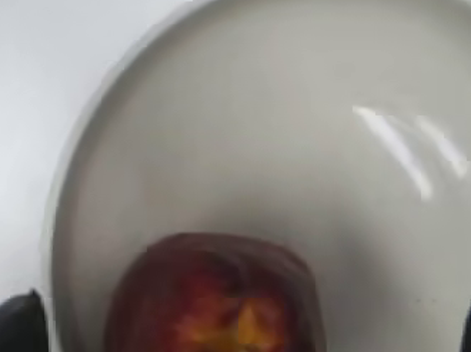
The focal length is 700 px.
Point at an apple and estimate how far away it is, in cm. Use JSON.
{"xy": [214, 329], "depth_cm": 19.0}
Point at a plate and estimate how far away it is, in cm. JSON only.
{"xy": [347, 116], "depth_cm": 27.3}
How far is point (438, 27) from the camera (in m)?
0.27
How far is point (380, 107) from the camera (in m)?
0.27
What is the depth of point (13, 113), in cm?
25.4
